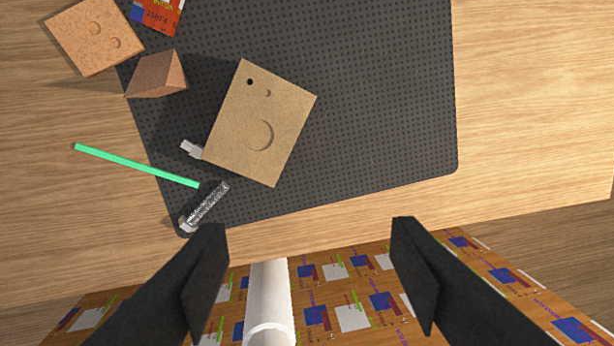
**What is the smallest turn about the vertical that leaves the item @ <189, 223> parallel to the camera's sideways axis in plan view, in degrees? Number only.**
45

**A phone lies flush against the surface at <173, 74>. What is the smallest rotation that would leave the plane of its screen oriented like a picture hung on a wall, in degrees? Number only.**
0

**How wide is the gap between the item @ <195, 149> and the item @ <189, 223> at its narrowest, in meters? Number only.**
0.04

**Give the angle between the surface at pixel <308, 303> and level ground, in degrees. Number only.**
90

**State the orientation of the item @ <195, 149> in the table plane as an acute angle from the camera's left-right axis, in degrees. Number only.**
35

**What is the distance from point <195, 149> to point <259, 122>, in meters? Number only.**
0.11

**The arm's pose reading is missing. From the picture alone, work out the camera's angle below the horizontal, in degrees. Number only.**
72

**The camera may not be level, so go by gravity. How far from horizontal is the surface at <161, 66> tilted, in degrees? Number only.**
59

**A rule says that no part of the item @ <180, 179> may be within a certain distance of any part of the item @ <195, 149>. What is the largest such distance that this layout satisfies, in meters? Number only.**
0.04

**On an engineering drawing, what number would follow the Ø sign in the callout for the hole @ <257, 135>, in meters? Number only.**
0.04

